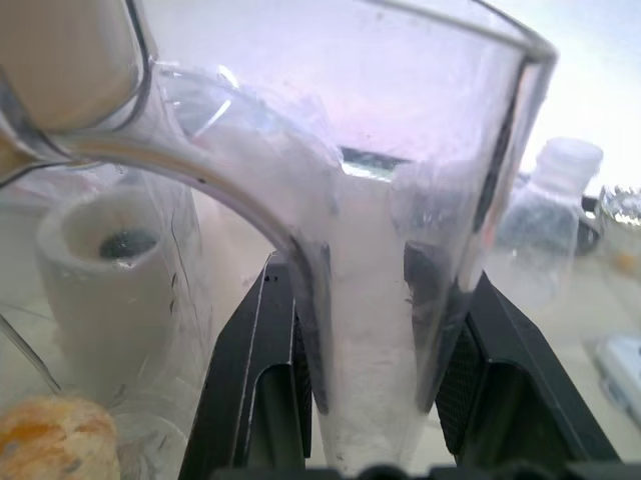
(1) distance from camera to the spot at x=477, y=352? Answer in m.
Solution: About 0.062 metres from the camera.
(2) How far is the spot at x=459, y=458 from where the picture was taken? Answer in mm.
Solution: 68 millimetres, roughly.
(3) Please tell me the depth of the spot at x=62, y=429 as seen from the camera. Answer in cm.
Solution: I'd say 11.1 centimetres.
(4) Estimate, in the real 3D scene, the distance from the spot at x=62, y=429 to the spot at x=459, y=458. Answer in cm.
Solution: Roughly 10.7 centimetres in a straight line.
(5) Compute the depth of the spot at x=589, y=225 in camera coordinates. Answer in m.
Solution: Its depth is about 0.414 metres.
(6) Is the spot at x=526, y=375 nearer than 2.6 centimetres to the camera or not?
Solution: No.
